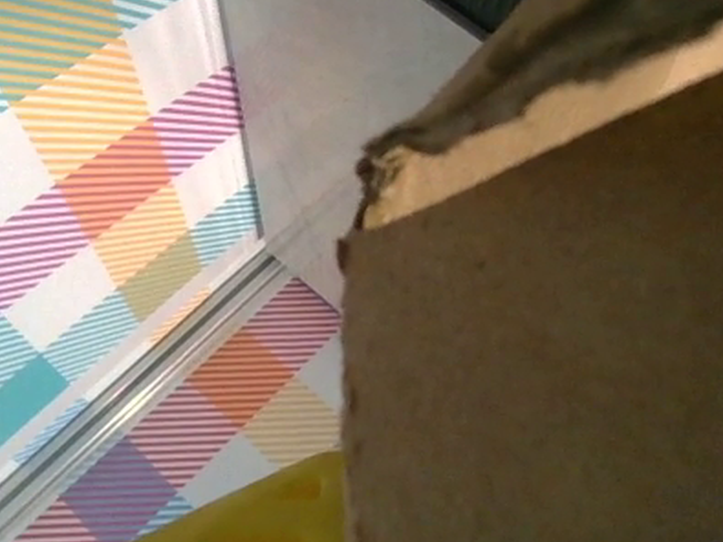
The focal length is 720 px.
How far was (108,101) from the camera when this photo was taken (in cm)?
50.1

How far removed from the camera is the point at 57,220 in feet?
1.78

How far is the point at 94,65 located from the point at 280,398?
1.500ft

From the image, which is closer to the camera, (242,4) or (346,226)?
(242,4)

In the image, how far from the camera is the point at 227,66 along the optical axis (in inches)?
22.70

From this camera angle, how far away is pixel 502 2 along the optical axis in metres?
0.24

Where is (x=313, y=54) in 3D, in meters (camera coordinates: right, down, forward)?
(-0.032, -0.145, 0.471)

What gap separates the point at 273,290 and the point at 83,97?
42.8 cm

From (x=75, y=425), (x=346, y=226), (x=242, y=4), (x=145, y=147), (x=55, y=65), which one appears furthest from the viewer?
(x=75, y=425)

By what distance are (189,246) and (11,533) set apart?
34.5cm

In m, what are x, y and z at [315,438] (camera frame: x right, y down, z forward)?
(-0.050, 0.182, 0.802)

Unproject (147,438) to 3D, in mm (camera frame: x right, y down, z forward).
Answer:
(-234, 182, 793)

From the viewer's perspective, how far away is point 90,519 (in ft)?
2.48

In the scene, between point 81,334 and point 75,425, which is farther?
point 75,425

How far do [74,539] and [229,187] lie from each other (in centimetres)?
39.3

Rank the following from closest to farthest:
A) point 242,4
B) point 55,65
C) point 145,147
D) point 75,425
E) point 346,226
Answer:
point 55,65, point 242,4, point 145,147, point 346,226, point 75,425

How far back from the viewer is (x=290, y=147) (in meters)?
0.60

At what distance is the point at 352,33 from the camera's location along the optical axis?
16.71 inches

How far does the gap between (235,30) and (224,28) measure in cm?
1.5

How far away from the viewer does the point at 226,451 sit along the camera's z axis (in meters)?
0.79

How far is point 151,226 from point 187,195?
4.5 cm

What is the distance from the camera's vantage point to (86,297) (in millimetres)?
643
